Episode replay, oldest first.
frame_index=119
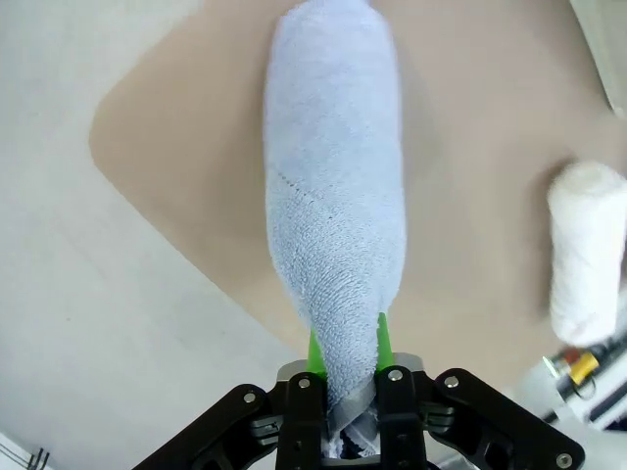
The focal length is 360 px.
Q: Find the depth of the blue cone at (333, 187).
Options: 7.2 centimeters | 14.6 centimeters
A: 14.6 centimeters
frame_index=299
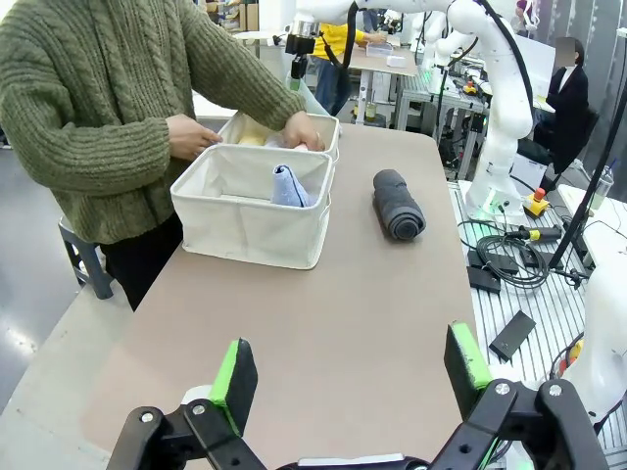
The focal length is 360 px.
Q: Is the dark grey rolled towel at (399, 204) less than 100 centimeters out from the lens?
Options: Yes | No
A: Yes
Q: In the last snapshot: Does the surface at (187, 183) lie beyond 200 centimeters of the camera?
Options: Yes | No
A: No
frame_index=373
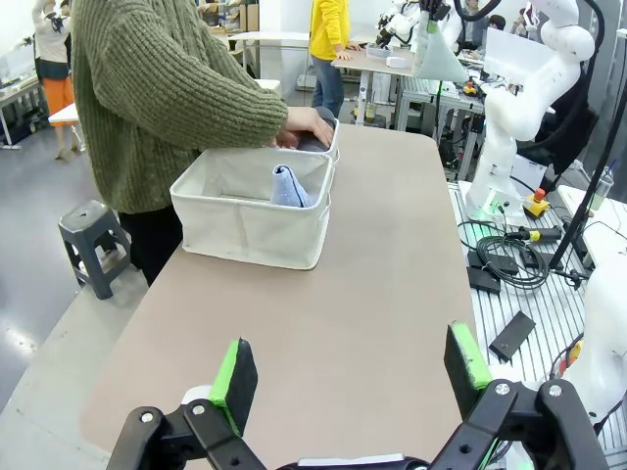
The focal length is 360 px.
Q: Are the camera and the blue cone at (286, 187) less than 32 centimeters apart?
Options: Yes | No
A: No
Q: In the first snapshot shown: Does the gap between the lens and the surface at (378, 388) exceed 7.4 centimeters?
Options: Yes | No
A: Yes
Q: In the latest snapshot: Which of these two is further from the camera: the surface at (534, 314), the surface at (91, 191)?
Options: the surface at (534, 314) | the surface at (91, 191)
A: the surface at (91, 191)
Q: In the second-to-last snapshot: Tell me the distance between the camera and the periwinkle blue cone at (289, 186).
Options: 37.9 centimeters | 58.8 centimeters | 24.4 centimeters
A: 58.8 centimeters
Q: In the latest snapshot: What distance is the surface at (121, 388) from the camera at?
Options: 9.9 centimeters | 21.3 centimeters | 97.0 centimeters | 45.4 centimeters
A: 45.4 centimeters
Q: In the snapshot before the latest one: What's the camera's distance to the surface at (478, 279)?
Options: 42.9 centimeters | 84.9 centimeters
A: 84.9 centimeters
